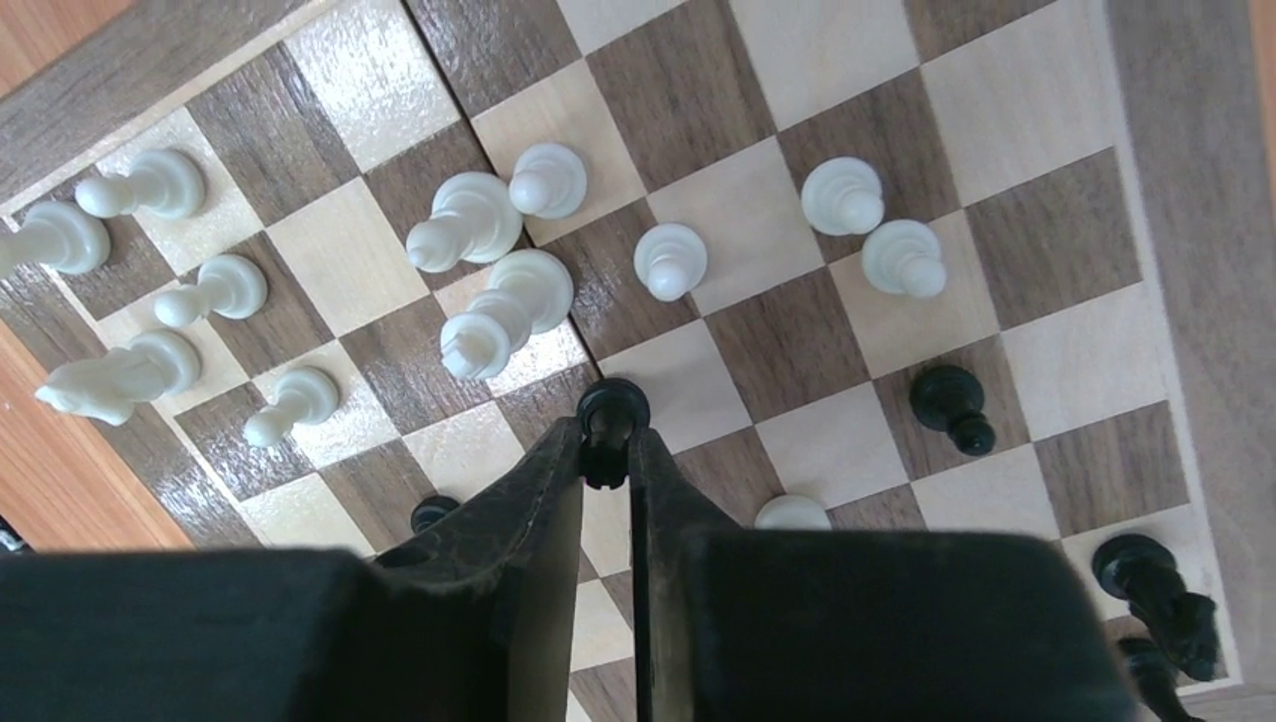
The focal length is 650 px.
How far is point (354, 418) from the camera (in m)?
0.17
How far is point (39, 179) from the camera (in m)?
0.15
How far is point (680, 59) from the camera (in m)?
0.13
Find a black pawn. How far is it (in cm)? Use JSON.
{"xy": [945, 397], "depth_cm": 14.3}
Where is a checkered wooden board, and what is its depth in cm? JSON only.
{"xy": [706, 94], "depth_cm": 13.2}
